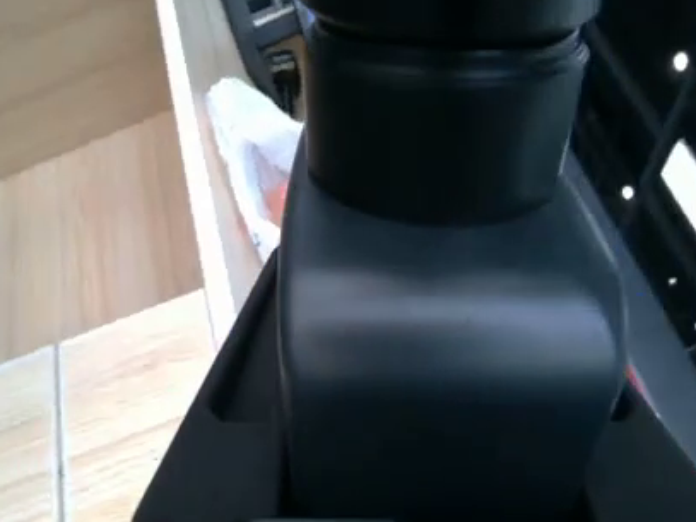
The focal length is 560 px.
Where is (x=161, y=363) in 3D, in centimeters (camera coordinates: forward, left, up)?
(39.1, 12.8, -7.1)

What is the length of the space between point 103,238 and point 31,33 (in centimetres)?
39.3

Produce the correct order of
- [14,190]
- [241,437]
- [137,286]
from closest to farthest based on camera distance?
1. [241,437]
2. [137,286]
3. [14,190]

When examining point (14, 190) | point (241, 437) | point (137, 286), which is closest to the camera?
point (241, 437)

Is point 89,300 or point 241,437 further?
point 89,300

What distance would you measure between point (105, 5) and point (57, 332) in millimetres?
609

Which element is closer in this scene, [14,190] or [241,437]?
[241,437]

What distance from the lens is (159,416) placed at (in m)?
0.374

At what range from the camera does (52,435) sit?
38.9 centimetres

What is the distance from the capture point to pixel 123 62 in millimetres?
1148

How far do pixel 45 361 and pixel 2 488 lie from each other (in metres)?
0.088

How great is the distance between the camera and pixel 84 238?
1166mm

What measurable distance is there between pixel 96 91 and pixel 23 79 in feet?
0.430

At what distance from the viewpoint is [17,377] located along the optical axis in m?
0.419

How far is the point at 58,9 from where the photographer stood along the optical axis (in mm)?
1027

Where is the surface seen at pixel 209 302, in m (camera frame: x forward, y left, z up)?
(0.404, 0.098, -0.030)

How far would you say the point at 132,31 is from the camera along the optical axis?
1100mm

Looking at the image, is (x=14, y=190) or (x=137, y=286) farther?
(x=14, y=190)

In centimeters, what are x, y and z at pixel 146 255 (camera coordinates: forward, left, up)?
(110.3, 38.9, 0.9)

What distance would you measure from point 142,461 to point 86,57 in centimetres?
98.8

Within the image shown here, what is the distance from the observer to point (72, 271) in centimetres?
113.5

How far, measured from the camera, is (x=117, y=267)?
1.107 metres

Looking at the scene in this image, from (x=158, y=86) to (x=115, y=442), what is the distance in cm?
100.3
